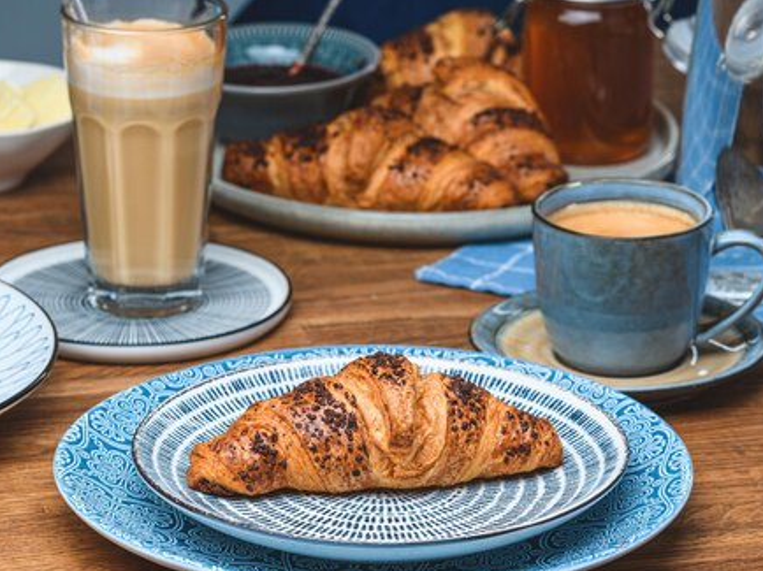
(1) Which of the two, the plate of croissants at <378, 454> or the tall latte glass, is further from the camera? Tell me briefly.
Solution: That's the tall latte glass.
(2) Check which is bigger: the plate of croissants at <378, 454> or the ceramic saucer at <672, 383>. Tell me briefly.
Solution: Looks like the plate of croissants.
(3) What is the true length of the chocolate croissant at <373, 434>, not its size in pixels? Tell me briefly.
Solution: 148mm or so.
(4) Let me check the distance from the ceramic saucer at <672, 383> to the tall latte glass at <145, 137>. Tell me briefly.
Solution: About 294mm.
